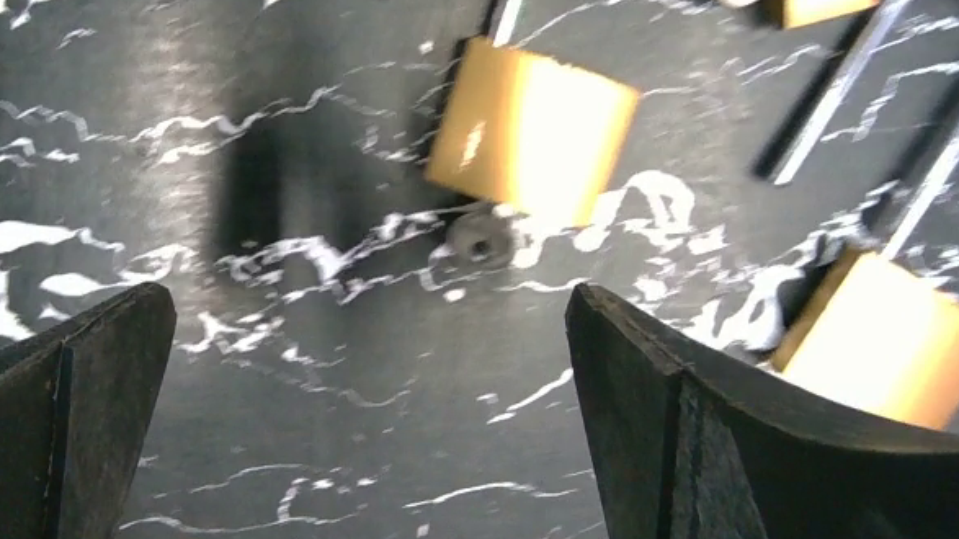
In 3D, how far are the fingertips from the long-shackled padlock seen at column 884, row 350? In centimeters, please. Close to 16.1 cm.
